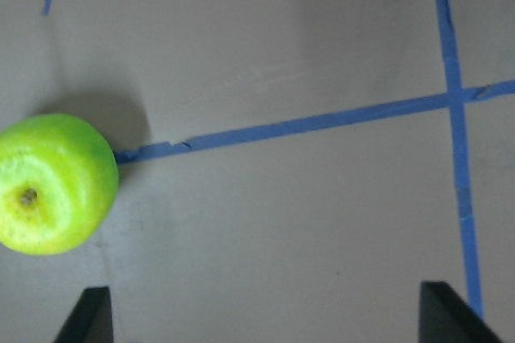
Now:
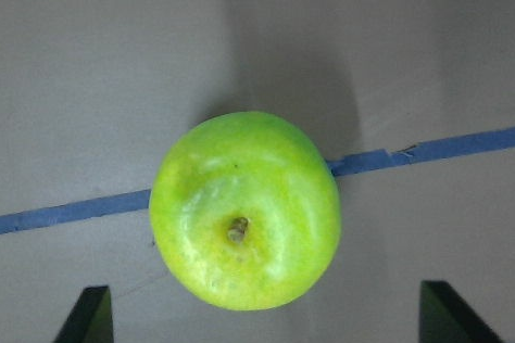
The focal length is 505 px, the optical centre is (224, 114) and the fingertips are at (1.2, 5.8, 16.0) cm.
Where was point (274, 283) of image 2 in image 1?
[52, 234]
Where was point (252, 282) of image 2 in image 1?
[37, 234]
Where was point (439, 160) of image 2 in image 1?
[208, 149]
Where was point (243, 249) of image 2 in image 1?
[31, 210]
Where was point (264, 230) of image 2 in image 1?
[45, 197]
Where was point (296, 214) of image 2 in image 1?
[67, 185]
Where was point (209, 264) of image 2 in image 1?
[7, 221]
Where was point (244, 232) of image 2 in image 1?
[31, 198]
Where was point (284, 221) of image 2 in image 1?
[58, 190]
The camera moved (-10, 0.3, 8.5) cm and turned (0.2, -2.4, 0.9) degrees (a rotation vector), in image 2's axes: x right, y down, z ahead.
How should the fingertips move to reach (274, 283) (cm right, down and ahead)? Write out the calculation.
Match in image 1: (52, 234)
Lens distortion: small
With the camera's turn undone = (52, 234) rotated by (-0.2, 2.4, -0.9) degrees = (77, 237)
Shift in x = 77 − 274 = -197 px
Pixels from centre = 77 − 224 = -147 px
Depth = (focal length × move right − pixels from centre × move ahead) / shift = (505 × (-10) − (-147) × 8.5) / (-197) = (-5050 − (-1249.5)) / (-197) = -3800.5 / (-197) = 19.3 cm
Right of the camera = (x − centre x) × depth / focal length = (274 − 224) × 19.3 / 505 = 1.9 cm
Down from the camera = (y − centre y) × depth / focal length = (283 − 114) × 19.3 / 505 = 6.5 cm
From the fingertips = (right, down, depth) − fingertips = (1.9, 6.5, 19.3) − (1.2, 5.8, 16.0) = (0.7, 0.7, 3.3) cm
Between the fingers? no
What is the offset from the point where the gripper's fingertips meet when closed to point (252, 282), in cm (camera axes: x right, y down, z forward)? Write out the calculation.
Match in image 1: (37, 234)
Lens distortion: small
With the camera's turn undone = (37, 234) rotated by (-0.2, 2.4, -0.9) degrees = (62, 237)
Shift in x = 62 − 252 = -190 px
Pixels from centre = 62 − 224 = -162 px
Depth = (focal length × move right − pixels from centre × move ahead) / shift = (505 × (-10) − (-162) × 8.5) / (-190) = (-5050 − (-1377)) / (-190) = -3673 / (-190) = 19.3 cm
Right of the camera = (x − centre x) × depth / focal length = (252 − 224) × 19.3 / 505 = 1.1 cm
Down from the camera = (y − centre y) × depth / focal length = (282 − 114) × 19.3 / 505 = 6.4 cm
From the fingertips = (right, down, depth) − fingertips = (1.1, 6.4, 19.3) − (1.2, 5.8, 16.0) = (-0.1, 0.6, 3.3) cm
Between the fingers? no
